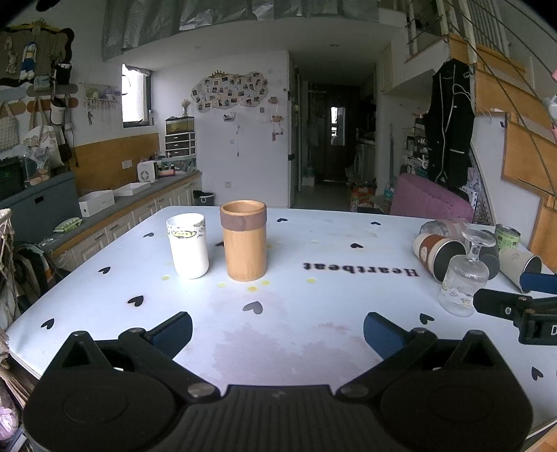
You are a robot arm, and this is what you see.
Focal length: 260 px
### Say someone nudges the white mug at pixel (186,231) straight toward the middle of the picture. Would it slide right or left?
right

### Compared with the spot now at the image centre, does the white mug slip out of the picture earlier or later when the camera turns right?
earlier

